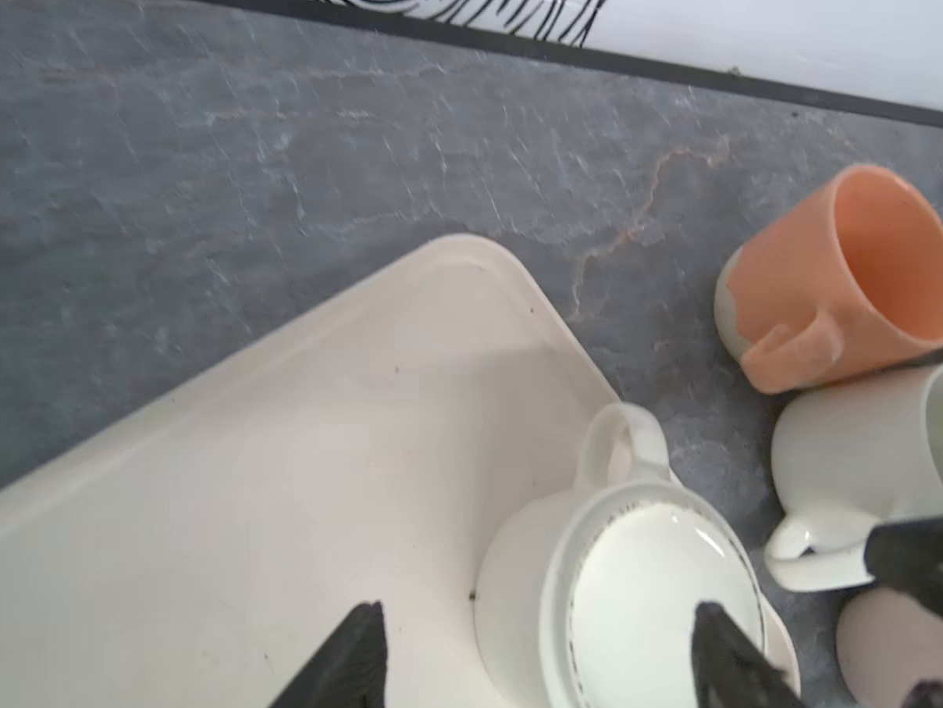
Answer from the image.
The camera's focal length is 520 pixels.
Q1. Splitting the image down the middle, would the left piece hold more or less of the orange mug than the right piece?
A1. less

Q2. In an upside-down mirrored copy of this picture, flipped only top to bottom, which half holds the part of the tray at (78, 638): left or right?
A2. left

